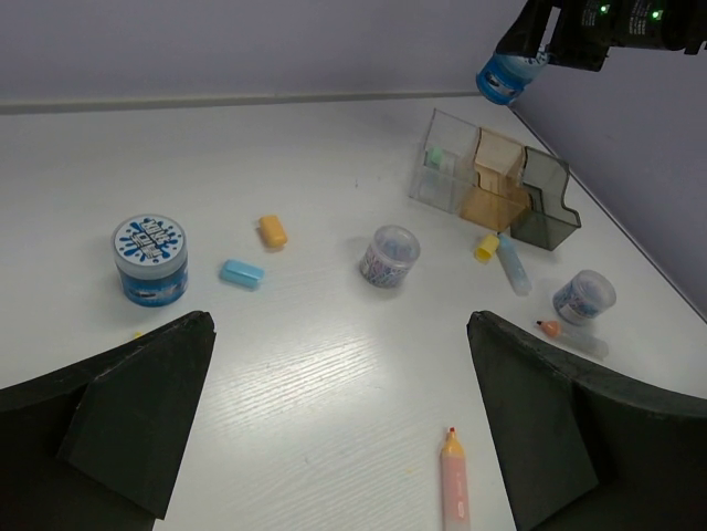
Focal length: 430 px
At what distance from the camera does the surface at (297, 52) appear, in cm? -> ~66.6cm
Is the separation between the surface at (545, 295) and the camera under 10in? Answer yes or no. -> no
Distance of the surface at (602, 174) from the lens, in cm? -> ~81.9cm
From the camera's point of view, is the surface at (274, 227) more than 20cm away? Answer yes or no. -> yes
